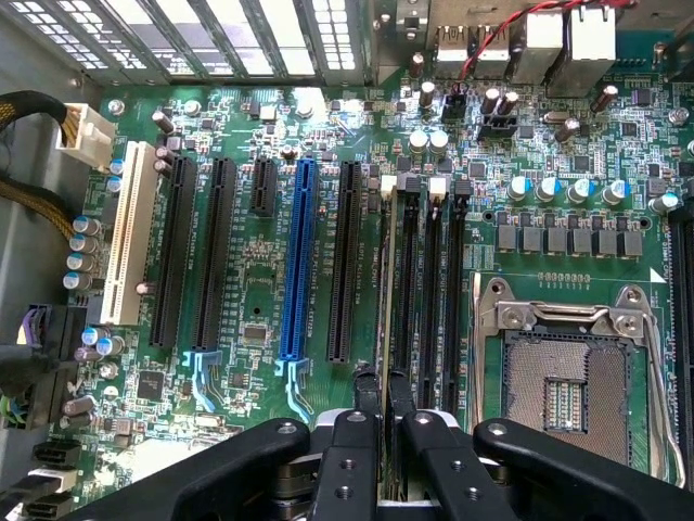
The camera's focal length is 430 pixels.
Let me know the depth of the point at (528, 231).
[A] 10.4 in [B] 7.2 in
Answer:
[B]
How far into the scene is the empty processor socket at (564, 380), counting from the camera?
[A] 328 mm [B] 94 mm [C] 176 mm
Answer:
[C]
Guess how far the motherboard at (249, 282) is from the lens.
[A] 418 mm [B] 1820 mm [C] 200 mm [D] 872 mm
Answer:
[C]
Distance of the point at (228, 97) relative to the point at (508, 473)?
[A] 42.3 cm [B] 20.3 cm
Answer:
[B]
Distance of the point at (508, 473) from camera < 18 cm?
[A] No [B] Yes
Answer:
[B]
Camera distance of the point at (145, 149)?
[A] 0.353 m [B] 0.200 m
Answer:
[B]
